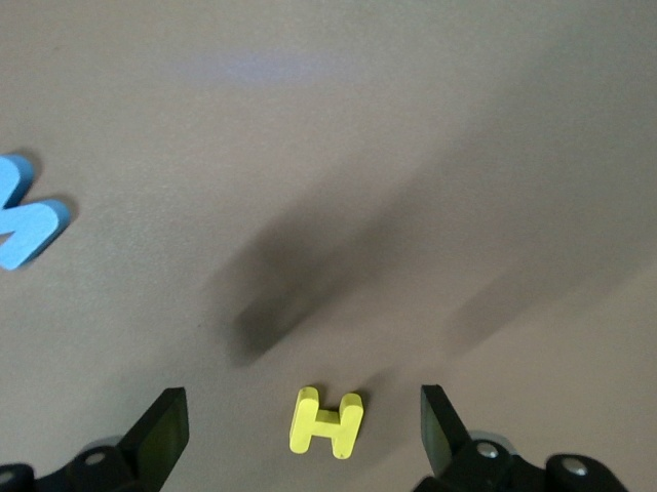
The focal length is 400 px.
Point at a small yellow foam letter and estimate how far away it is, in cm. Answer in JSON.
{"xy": [311, 420], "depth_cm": 17.6}
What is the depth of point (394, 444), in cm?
19.4
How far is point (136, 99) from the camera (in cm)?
13.9
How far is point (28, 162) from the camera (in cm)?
14.4
